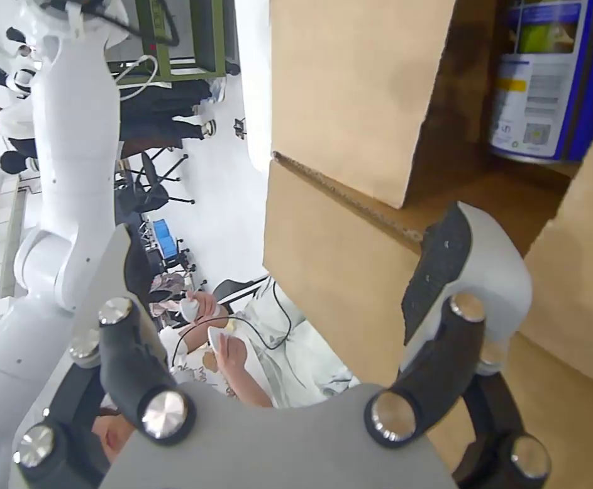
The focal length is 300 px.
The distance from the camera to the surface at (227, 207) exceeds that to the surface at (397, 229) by 94.0 in.
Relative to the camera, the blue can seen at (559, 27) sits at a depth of 5.2 in.
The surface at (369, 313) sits 8.0 in from the camera.
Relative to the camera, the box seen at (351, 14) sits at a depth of 5.7 in.
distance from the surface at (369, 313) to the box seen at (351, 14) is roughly 7.0 in
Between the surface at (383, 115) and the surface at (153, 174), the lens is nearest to the surface at (383, 115).
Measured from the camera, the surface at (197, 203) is 125.6 in away.
